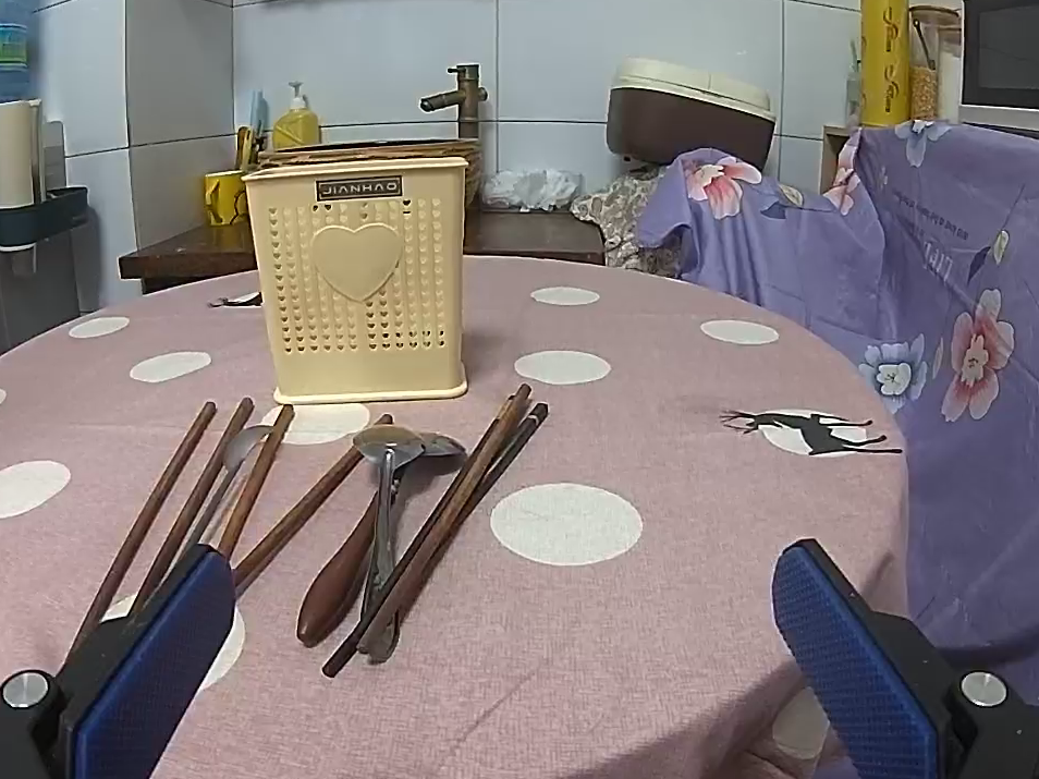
Prompt: Would a person facing the camera need to reach to their left to get the cream utensil holder at x=357, y=245?
a: yes b: no
Response: b: no

Prompt: Of the two upright gridlines in a rule-of-thirds overlay, which one, right or left, is more distant from the cream utensil holder at x=357, y=245?
a: left b: right
Response: b: right

